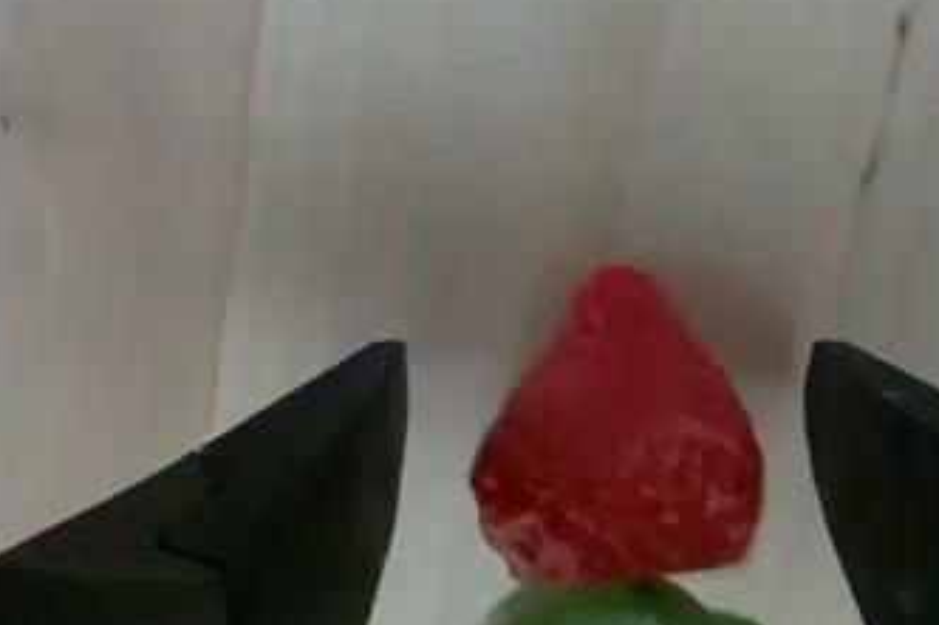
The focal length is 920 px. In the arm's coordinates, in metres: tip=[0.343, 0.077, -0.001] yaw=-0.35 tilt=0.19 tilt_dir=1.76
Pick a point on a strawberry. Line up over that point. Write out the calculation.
Strawberry: pixel (623, 436)
Spot straight below the gripper: (613, 387)
Gap right in the image ≈ 0.001 m
Gap up in the image ≈ 0.000 m
Image right, in the arm's axes = (cos(yaw), sin(yaw)) = (cos(-0.35), sin(-0.35)) = (0.939, -0.343)
Image up, in the arm's axes = (-sin(yaw), cos(yaw)) = (0.343, 0.939)
Move = gap right · image right + gap up · image up = 0.001 · (0.939, -0.343) + 0.000 · (0.343, 0.939) = (0.001, 0.000) m
Goal = tip + move = (0.343, 0.077) + (0.001, 0.000) = (0.344, 0.077) m
Distance to move = √(0.001² + 0.000²) = 0.001 m
Already lined up (within 0.02 m)? 0.001 < 0.02, so yes
